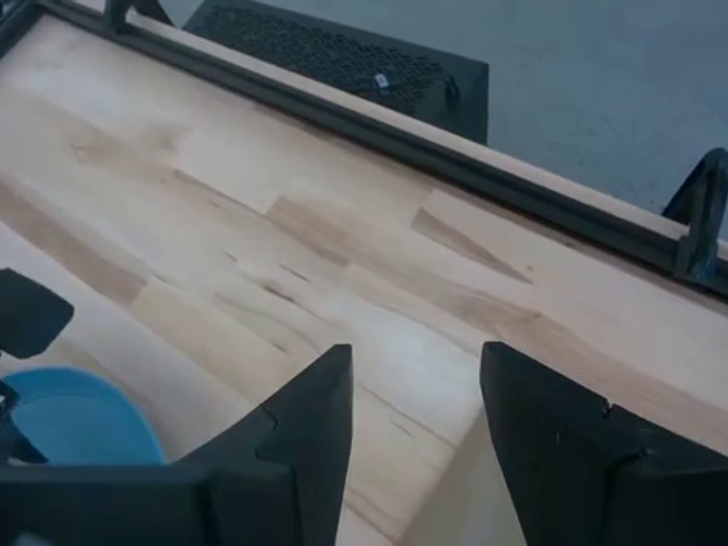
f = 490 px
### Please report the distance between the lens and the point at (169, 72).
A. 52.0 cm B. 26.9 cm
A

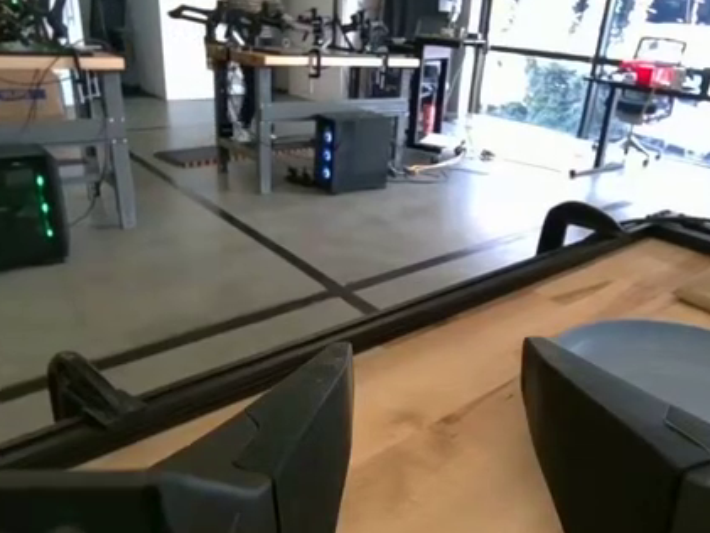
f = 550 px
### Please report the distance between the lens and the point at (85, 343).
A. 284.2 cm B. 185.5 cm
B

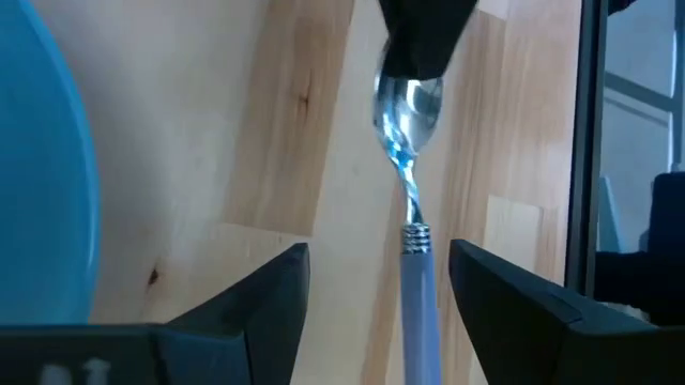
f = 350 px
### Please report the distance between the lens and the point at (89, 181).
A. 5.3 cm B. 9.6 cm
B

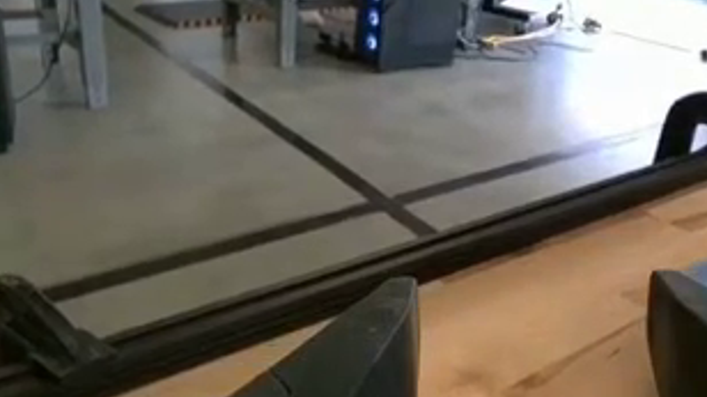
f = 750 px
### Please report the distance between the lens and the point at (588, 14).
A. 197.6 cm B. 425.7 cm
B

